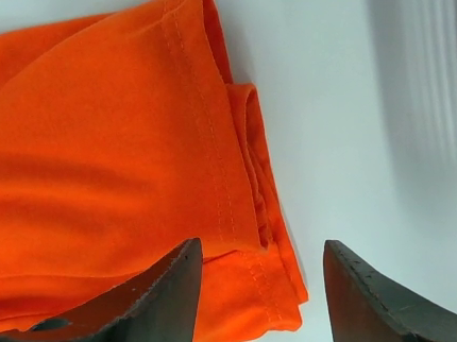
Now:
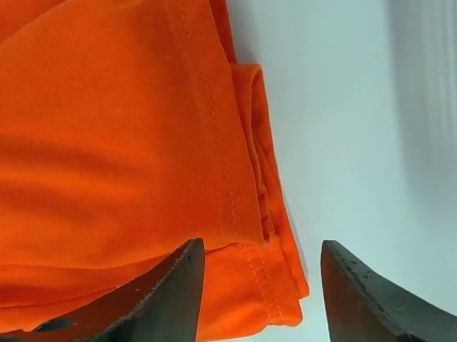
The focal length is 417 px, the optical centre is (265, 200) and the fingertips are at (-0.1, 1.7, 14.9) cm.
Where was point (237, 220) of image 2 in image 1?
[236, 228]
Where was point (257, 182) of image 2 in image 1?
[254, 192]
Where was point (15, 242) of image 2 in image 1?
[31, 254]
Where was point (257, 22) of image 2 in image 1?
[250, 46]
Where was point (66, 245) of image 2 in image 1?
[78, 256]
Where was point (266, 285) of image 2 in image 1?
[266, 290]
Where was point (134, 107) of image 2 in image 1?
[139, 126]
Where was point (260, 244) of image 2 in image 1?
[259, 251]
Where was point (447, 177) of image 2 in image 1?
[436, 184]
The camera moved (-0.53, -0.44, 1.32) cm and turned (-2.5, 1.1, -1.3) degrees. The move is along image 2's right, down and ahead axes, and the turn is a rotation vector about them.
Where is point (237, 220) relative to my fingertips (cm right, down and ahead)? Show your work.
Match in image 1: (236, 228)
Lens distortion: small
Corrected for the turn = (236, 228) rotated by (2.5, -1.1, 1.3) degrees = (228, 209)
Disparity in y = 209 - 220 = -11 px
Pixels from centre = 209 - 200 = 9 px
Depth = (focal length * move down - pixels from centre * move ahead) / disparity = (417 * (-0.44) - 9 * 1.32) / (-11) = (-183.48 - 11.88) / (-11) = -195.36 / (-11) = 17.8 cm
Right of the camera = (x - centre x) * depth / focal length = (237 - 265) * 17.8 / 417 = -1.2 cm
Down from the camera = (y - centre y) * depth / focal length = (220 - 200) * 17.8 / 417 = 0.9 cm
Offset = (right, down, depth) - fingertips = (-1.2, 0.9, 17.8) - (-0.1, 1.7, 14.9) = (-1.1, -0.8, 2.9) cm
Would closing now pinch that exact spot? no
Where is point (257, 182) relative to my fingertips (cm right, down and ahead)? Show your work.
Match in image 1: (254, 192)
Lens distortion: small
Corrected for the turn = (254, 192) rotated by (2.5, -1.1, 1.3) degrees = (246, 173)
Disparity in x = 246 - 257 = -11 px
Pixels from centre = 246 - 265 = -19 px
Depth = (focal length * move right - pixels from centre * move ahead) / disparity = (417 * (-0.53) - (-19) * 1.32) / (-11) = (-221.01 - (-25.08)) / (-11) = -195.93 / (-11) = 17.8 cm
Right of the camera = (x - centre x) * depth / focal length = (257 - 265) * 17.8 / 417 = -0.3 cm
Down from the camera = (y - centre y) * depth / focal length = (182 - 200) * 17.8 / 417 = -0.8 cm
Offset = (right, down, depth) - fingertips = (-0.3, -0.8, 17.8) - (-0.1, 1.7, 14.9) = (-0.2, -2.5, 2.9) cm
Would closing now pinch that exact spot? no
